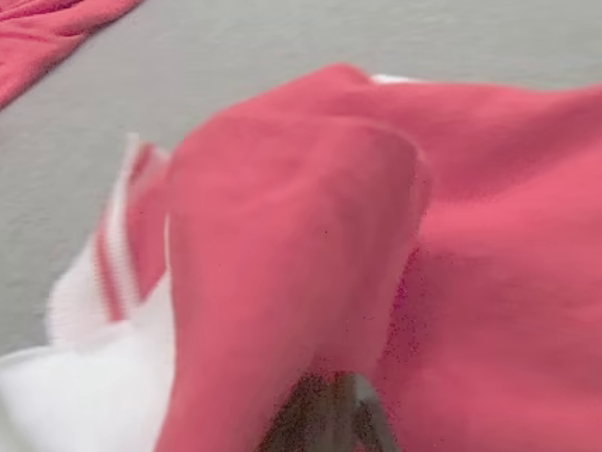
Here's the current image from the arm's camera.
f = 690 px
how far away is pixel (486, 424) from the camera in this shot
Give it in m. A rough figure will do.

0.10 m

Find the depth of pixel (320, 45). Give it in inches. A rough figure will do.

12 in

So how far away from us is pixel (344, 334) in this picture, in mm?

101 mm

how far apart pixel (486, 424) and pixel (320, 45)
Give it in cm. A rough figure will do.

24 cm

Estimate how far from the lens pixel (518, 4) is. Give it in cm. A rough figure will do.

30 cm

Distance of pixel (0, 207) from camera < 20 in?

yes

